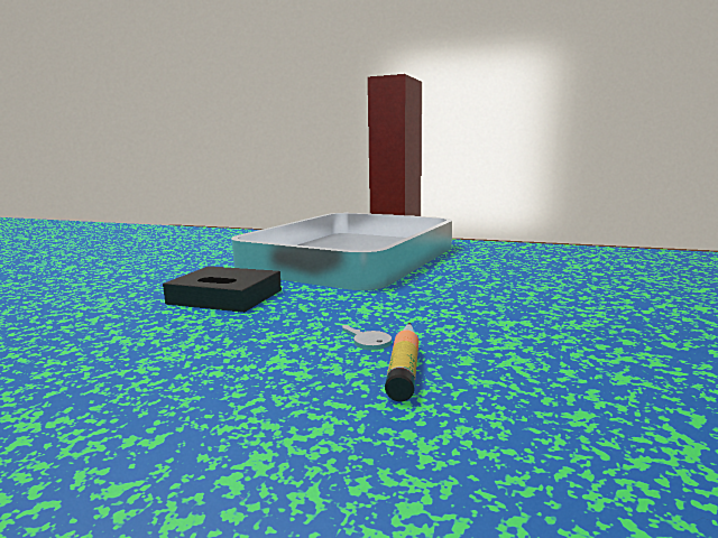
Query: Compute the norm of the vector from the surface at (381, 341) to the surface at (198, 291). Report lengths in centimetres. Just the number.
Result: 16
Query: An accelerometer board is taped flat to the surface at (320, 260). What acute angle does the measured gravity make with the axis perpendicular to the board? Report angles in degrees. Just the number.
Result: 90
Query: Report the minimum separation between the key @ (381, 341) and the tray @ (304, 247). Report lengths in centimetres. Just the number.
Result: 9
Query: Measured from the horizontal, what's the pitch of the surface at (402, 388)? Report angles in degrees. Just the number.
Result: 90
